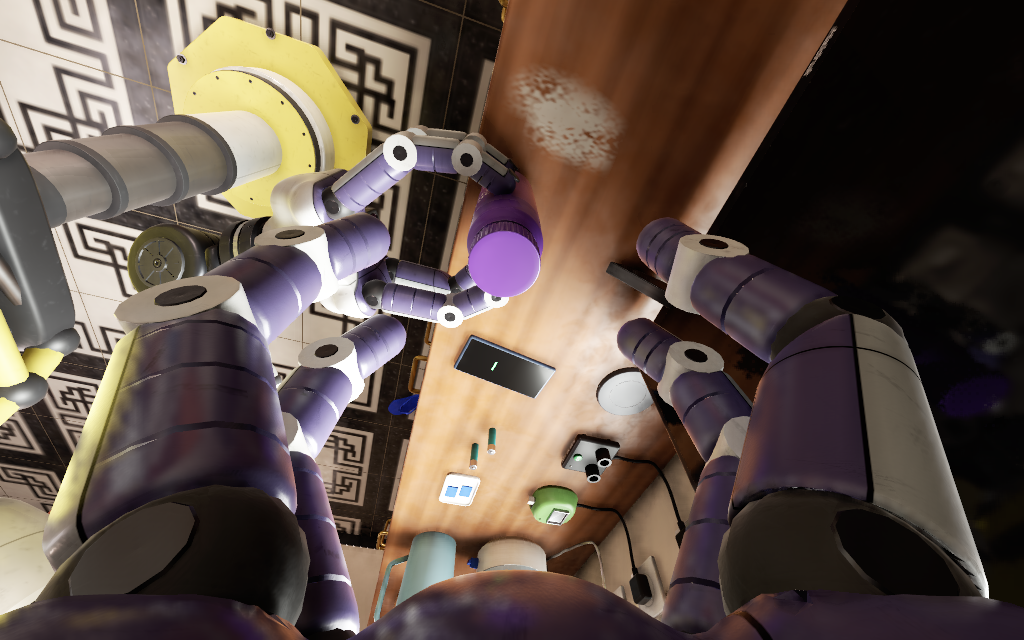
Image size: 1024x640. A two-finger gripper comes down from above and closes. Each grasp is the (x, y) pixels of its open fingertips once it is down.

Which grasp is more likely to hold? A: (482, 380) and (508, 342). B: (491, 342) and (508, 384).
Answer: A

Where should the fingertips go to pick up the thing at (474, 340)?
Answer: [[492, 386], [517, 348]]

